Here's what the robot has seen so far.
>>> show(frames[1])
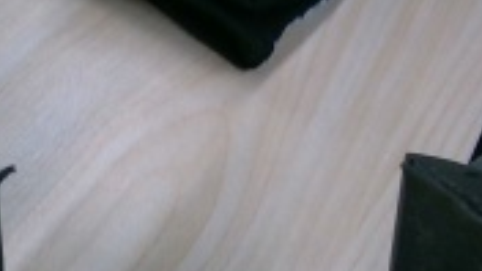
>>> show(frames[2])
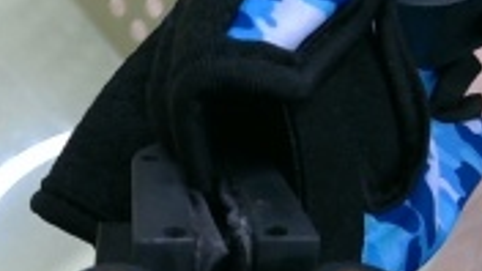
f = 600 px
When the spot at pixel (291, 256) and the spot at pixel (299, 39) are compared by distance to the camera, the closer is the spot at pixel (291, 256).
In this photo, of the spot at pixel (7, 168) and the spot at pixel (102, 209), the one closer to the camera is the spot at pixel (102, 209).
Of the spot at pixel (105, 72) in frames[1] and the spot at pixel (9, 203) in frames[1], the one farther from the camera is the spot at pixel (105, 72) in frames[1].
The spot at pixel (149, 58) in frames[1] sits 157mm from the camera.
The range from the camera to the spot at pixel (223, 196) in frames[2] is 86mm.
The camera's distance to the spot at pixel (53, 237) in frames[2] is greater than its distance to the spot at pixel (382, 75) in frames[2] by 106mm.
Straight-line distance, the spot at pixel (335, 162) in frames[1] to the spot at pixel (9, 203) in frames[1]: 84mm.
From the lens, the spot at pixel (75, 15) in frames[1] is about 155mm away.
